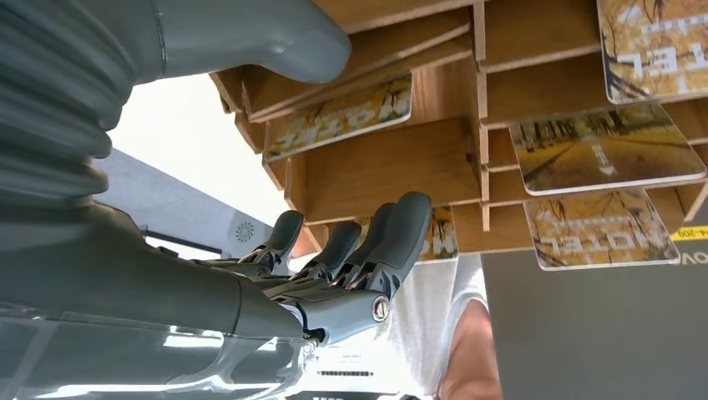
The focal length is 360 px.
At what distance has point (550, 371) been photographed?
27.7 centimetres

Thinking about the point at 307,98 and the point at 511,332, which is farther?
the point at 511,332

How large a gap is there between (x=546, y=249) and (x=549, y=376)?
0.184 m

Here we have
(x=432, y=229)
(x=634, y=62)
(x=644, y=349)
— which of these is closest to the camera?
(x=634, y=62)

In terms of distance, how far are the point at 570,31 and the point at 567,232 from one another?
0.080 metres

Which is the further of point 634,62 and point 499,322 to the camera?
point 499,322

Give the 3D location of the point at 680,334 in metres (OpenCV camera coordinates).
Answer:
(0.245, 0.097, 0.266)

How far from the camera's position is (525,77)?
0.141 metres

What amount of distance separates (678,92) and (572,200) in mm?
63

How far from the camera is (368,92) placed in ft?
0.441

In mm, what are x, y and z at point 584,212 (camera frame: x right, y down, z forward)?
(101, 3, 155)

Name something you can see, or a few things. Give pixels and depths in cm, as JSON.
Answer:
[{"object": "key card", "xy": [440, 237], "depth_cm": 16.5}]

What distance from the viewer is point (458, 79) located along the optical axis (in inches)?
6.69

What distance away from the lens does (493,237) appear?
0.186 meters

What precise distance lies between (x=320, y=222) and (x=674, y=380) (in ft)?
0.918

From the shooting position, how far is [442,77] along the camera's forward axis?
0.169 meters

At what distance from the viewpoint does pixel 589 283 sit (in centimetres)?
29.9

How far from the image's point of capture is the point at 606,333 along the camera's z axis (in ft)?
0.914
